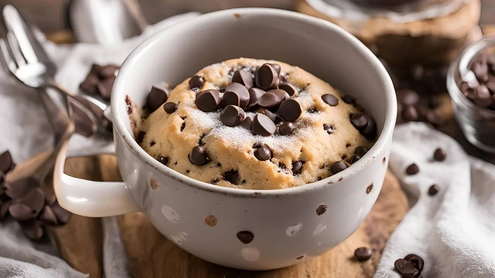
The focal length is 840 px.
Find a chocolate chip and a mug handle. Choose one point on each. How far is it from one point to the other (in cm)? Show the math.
Chocolate chip: at (272, 98), depth: about 30.1 cm
Mug handle: at (90, 193), depth: about 29.1 cm
Gap in the image plane: about 7.2 cm
Depth gap = 30.1 - 29.1 = 1.0 cm
Total distance = sqrt(gap in the image plane^2 + depth gap^2) = sqrt(7.2^2 + 1.0^2) = 7.3 cm
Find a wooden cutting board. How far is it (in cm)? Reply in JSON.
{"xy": [184, 264], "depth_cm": 31.8}
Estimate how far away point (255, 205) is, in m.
0.27
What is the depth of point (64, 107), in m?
0.40
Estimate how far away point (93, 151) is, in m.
0.37
